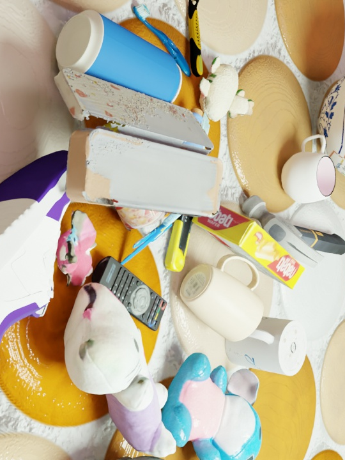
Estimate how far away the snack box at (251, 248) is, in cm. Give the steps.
Opposite edges: (198, 217), (295, 284)
Actual span ≈ 17.4 cm
Span in the image = √((295 − 198)² + (284 − 217)²) = 118 px
Focal length ≈ 590 px
Depth = focal length × actual span ÷ span in the image = 590 × 17.4 ÷ 118 = 87.0 cm
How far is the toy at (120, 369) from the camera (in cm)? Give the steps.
Opposite edges: (82, 285), (161, 457)
Actual span ≈ 22.4 cm
Span in the image = √((161 − 82)² + (457 − 285)²) = 189 px
Depth = focal length × actual span ÷ span in the image = 590 × 22.4 ÷ 189 = 69.9 cm
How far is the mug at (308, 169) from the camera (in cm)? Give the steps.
Opposite edges: (308, 136), (308, 203)
Actual span ≈ 11.7 cm
Span in the image = 203 − 136 = 67 px
Depth = focal length × actual span ÷ span in the image = 590 × 11.7 ÷ 67 = 103.0 cm
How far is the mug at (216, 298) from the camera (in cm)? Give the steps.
Opposite edges: (231, 255), (231, 341)
Actual span ≈ 12.3 cm
Span in the image = 341 − 255 = 86 px
Depth = focal length × actual span ÷ span in the image = 590 × 12.3 ÷ 86 = 84.4 cm
